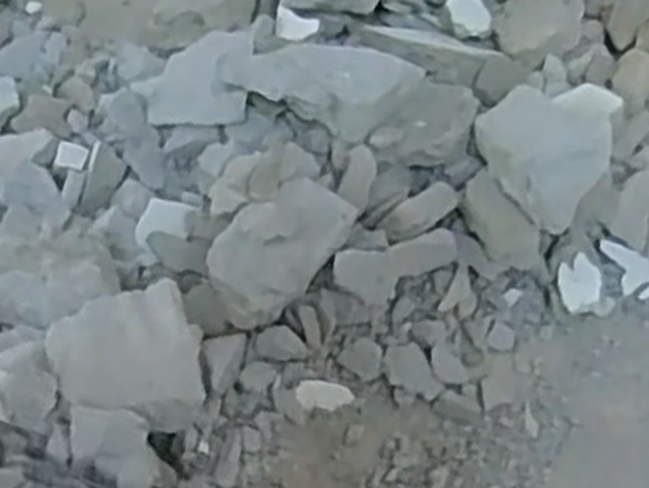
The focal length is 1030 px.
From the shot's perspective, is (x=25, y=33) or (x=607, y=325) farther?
(x=25, y=33)

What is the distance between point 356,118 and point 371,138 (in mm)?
21

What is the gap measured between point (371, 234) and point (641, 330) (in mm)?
177

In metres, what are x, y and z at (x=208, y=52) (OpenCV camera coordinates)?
(-0.073, -0.121, 0.651)

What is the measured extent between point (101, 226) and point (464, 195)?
0.219 metres

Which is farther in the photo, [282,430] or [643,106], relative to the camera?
[643,106]

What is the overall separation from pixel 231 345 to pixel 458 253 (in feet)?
0.495

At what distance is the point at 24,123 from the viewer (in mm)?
671

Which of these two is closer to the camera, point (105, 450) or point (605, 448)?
point (105, 450)

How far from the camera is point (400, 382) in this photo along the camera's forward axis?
1.968 feet

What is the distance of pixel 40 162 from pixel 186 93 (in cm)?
10.3

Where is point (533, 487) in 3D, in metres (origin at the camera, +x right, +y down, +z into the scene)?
(0.116, 0.136, 0.581)

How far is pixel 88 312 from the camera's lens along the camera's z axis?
558 millimetres

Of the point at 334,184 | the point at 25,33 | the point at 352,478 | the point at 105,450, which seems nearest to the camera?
the point at 105,450

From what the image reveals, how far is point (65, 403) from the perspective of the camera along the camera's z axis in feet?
1.670

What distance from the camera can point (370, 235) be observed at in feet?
2.026

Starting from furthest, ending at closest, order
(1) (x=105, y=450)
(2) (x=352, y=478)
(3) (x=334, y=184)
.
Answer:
(3) (x=334, y=184)
(2) (x=352, y=478)
(1) (x=105, y=450)

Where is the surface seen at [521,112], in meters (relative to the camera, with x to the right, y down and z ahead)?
(0.116, -0.078, 0.616)

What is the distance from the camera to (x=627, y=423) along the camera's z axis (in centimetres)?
60.7

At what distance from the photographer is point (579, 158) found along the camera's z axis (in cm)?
59.2

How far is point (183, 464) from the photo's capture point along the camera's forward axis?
0.558 meters

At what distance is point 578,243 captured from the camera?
25.05 inches

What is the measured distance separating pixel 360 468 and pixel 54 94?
318 mm
